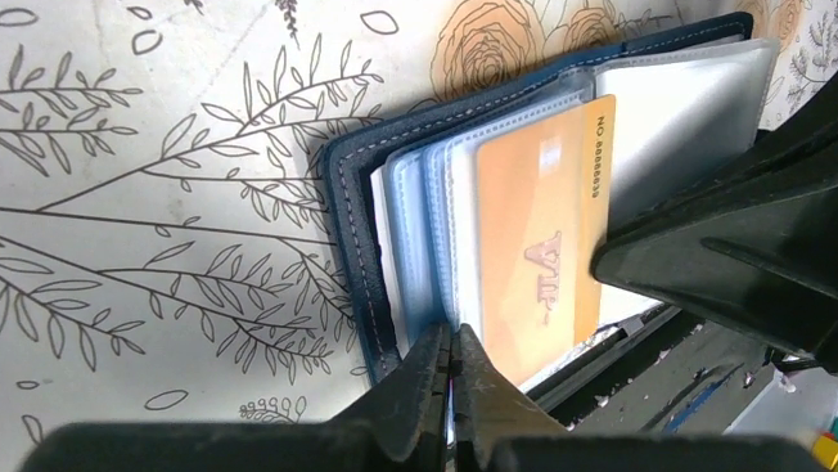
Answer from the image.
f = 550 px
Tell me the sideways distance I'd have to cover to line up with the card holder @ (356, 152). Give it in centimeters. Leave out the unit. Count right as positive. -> -1.9
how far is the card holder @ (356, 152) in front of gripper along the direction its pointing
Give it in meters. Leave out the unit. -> 0.012
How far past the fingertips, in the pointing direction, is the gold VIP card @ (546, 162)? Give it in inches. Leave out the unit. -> 1.3
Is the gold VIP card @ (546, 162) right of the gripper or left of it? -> right
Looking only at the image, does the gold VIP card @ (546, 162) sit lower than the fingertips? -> no
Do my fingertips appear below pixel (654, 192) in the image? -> yes
